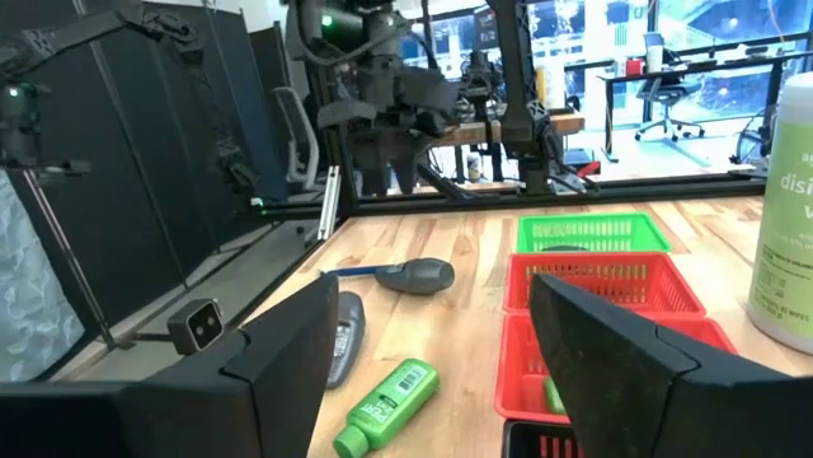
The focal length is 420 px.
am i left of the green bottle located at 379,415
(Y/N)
N.
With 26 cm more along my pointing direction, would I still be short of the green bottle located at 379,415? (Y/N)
N.
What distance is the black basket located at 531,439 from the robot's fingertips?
Something like 18.3 cm.
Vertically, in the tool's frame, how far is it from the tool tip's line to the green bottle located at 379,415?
About 18.2 cm down.
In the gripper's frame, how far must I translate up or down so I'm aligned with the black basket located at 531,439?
Move 14.7 cm down.
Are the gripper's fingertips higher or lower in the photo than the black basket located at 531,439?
In the photo, the gripper's fingertips appear higher than the black basket located at 531,439.
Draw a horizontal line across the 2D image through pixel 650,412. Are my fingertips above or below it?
In the 2D image, the fingertips are above pixel 650,412.
